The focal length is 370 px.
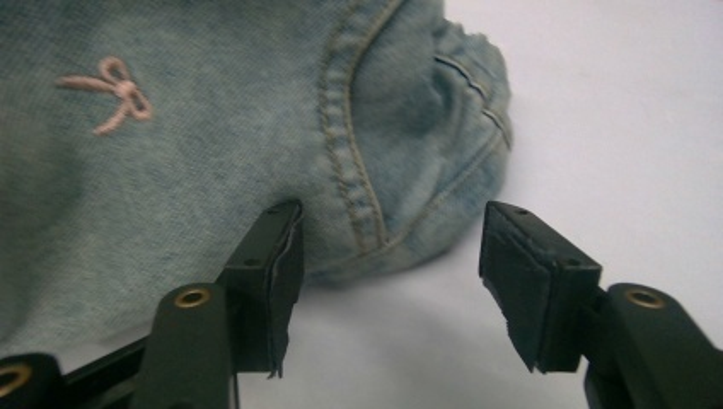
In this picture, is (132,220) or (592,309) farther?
(132,220)

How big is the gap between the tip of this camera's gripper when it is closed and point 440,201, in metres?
0.025

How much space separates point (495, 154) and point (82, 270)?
0.139 metres

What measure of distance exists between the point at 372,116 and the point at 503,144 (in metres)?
0.053

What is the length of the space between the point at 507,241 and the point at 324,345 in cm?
6.6

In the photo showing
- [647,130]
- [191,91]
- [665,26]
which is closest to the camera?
[191,91]

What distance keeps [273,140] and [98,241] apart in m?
0.061

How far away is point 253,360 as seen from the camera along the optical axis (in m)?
0.072

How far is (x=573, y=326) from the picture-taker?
0.070 m

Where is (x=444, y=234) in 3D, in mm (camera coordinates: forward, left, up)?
(130, -29, -10)

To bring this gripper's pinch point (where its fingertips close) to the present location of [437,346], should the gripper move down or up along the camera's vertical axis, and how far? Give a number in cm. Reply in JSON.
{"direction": "down", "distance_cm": 3.9}

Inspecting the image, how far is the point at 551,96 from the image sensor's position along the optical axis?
0.186 m

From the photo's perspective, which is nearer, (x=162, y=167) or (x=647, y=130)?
(x=162, y=167)

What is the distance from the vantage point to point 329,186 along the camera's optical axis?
0.372ft

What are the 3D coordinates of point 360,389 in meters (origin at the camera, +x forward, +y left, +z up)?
(0.110, 0.000, -0.055)

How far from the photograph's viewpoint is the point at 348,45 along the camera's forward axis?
103mm

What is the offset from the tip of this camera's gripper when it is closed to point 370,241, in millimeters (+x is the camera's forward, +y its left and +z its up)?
(9, 6, -5)

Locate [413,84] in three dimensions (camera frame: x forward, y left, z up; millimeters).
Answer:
(112, -16, 36)

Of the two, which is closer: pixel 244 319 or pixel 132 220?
pixel 244 319

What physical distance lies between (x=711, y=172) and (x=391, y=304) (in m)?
0.152

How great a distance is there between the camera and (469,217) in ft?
0.440

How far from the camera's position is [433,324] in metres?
0.122

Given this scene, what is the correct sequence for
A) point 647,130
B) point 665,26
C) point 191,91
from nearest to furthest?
point 191,91 → point 647,130 → point 665,26

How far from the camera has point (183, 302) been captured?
0.064 m

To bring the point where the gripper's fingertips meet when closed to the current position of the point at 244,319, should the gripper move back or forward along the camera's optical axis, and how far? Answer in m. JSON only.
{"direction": "back", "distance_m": 0.042}

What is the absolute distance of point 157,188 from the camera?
108 mm
